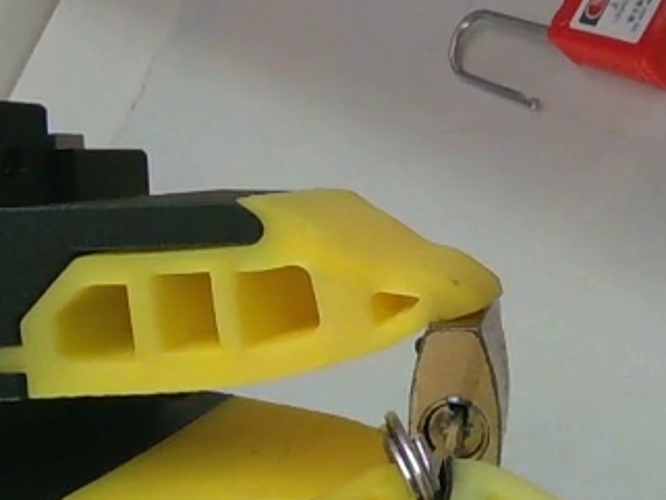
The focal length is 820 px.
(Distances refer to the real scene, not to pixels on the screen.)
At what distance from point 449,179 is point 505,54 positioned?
55 millimetres

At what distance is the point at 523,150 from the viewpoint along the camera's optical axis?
29.6cm

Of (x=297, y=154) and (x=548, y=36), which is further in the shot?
(x=297, y=154)

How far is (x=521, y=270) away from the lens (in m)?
0.281

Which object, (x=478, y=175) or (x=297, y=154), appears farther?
(x=297, y=154)

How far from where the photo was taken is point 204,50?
482 mm

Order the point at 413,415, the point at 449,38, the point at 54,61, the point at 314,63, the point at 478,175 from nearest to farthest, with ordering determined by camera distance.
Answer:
the point at 413,415, the point at 478,175, the point at 449,38, the point at 314,63, the point at 54,61

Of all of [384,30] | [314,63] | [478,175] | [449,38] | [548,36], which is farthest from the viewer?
[314,63]

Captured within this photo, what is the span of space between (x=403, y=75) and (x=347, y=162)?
4.6 cm

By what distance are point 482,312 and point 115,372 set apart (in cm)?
5.1

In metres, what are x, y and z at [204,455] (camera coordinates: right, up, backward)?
(-0.020, -0.033, -0.134)

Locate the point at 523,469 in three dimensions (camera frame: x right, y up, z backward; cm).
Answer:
(6.1, -7.0, -25.9)

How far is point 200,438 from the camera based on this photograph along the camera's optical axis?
14.2 centimetres

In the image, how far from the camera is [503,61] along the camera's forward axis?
31.6cm

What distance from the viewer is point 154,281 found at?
113mm

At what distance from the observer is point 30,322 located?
0.374 ft

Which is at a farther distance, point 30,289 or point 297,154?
point 297,154

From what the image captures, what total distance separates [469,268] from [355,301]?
0.057 feet

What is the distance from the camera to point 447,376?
109mm

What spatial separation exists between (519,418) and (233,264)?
0.178 m

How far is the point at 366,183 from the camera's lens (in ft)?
1.154

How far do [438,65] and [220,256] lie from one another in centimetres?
25.0

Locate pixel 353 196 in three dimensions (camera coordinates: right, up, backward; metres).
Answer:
(0.004, 0.009, -0.135)
